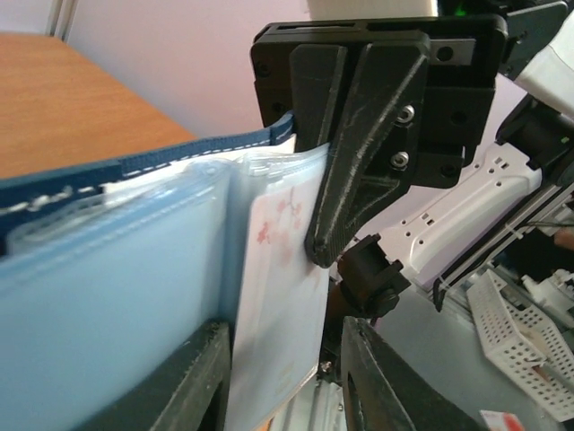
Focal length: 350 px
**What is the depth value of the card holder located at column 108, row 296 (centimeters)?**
5.7 centimeters

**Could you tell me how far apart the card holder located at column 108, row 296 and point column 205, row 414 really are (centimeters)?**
4.0 centimeters

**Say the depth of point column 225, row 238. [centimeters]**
7.8 centimeters

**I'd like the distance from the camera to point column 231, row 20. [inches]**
26.2 inches

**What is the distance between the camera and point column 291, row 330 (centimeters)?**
11.2 centimeters

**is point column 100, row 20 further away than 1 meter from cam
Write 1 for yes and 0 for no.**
0

